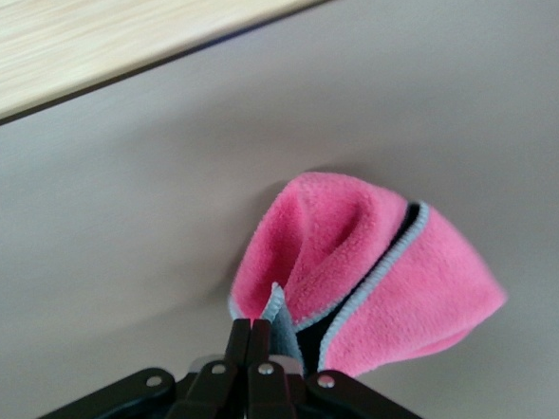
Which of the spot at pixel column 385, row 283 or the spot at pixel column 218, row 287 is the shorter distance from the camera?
The spot at pixel column 385, row 283
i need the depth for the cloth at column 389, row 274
176 millimeters
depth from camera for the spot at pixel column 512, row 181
230 millimeters
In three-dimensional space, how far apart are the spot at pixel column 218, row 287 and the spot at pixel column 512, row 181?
192 millimeters
